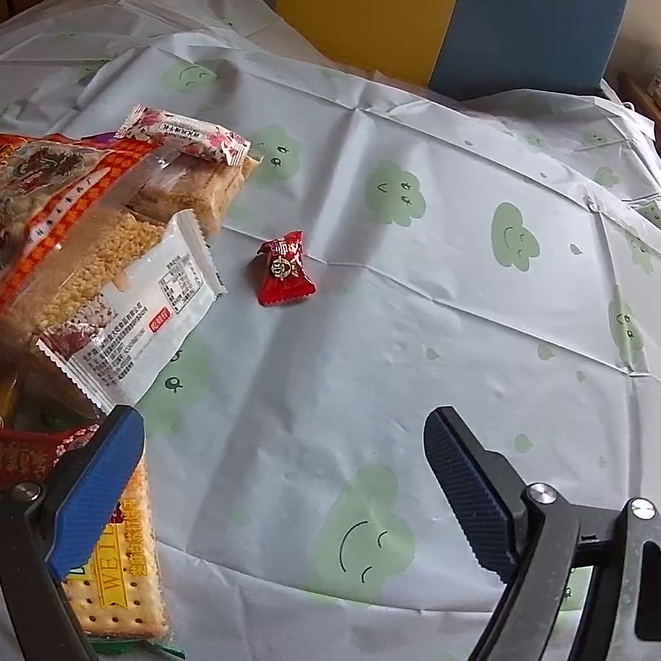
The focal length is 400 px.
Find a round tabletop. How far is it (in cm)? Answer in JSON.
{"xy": [421, 298], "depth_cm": 21.6}
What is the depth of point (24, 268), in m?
0.139
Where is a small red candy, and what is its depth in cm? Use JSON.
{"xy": [285, 269], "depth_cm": 20.5}
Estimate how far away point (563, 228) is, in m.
0.268
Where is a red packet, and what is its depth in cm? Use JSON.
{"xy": [11, 458], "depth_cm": 11.3}
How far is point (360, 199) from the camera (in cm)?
25.1
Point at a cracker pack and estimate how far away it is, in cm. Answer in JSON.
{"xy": [122, 589], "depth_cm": 10.9}
